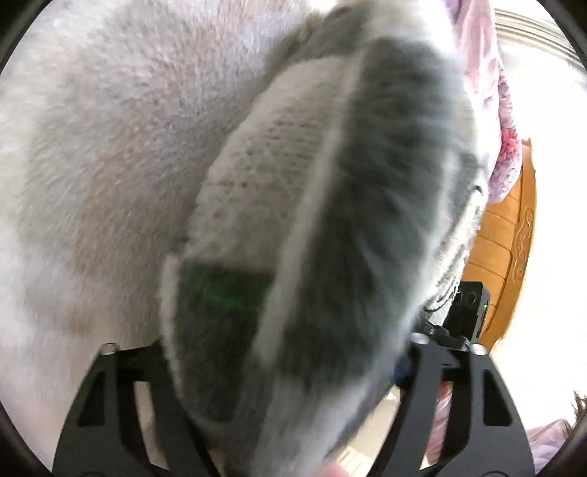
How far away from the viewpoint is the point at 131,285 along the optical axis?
4.34 inches

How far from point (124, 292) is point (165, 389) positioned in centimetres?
8.8

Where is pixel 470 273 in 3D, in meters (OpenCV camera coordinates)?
(1.122, 0.233, 1.088)

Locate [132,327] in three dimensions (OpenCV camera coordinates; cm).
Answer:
(-11.1, 6.3, 11.6)

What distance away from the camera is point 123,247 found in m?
0.101

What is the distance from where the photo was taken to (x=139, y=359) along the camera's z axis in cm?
6.5

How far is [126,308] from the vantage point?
0.111m

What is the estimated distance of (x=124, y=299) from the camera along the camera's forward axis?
0.109 metres

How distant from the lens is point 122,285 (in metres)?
0.106

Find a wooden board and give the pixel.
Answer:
[517, 240]

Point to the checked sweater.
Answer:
[367,206]

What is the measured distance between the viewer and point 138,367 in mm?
61

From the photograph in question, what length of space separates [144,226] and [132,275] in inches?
1.27

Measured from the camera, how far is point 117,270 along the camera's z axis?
102mm

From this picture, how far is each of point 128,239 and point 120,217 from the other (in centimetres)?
1.4
